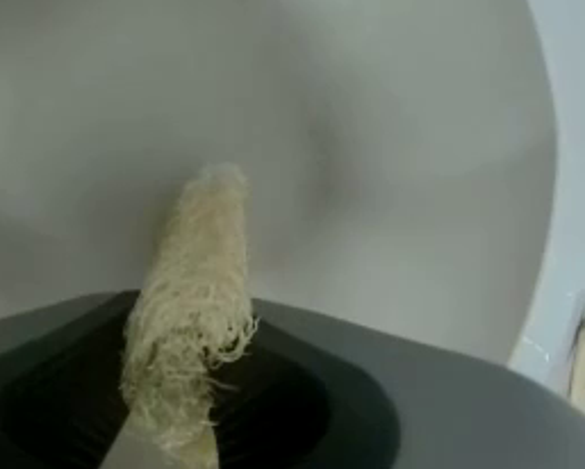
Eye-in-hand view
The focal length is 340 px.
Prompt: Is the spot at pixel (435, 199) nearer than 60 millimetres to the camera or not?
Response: nope

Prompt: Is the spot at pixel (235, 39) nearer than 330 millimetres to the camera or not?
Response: yep

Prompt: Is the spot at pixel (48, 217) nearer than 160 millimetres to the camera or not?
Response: yep

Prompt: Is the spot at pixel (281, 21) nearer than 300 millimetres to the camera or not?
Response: yep

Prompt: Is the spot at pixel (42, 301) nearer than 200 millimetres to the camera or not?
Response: yep

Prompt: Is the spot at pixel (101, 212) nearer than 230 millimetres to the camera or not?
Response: yep

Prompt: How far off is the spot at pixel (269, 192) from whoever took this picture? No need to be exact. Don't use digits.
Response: one hundred fifty-eight millimetres

